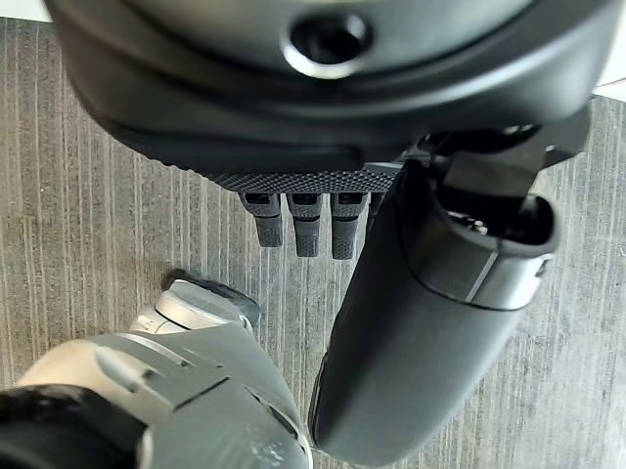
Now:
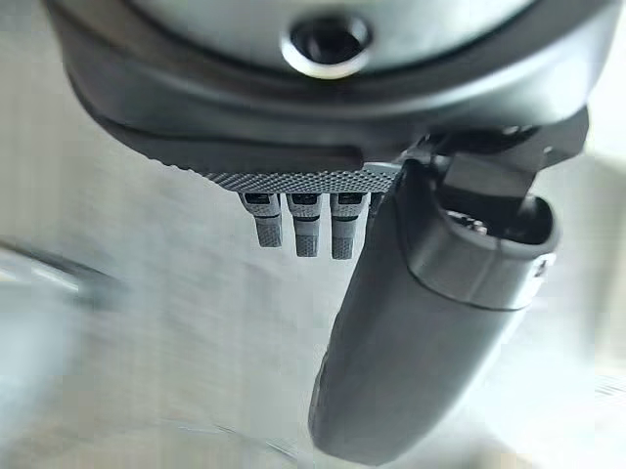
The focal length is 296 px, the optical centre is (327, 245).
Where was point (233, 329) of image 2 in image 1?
hidden
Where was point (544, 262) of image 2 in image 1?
on the gripper
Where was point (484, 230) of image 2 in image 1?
on the gripper
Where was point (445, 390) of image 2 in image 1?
on the gripper
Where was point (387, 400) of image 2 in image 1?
moved
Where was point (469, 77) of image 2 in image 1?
on the gripper
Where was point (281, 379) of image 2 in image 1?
hidden
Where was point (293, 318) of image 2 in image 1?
hidden
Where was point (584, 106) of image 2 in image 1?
on the gripper
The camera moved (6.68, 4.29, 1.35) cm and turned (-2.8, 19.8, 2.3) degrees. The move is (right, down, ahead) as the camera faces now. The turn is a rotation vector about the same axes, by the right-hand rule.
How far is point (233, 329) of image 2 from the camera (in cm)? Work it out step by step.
In image 1: hidden, so can't triangulate
Depth ≈ 61.4 cm
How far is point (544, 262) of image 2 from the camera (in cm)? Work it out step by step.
In image 1: it moves with the camera, so can't triangulate
Depth ≈ 5.9 cm
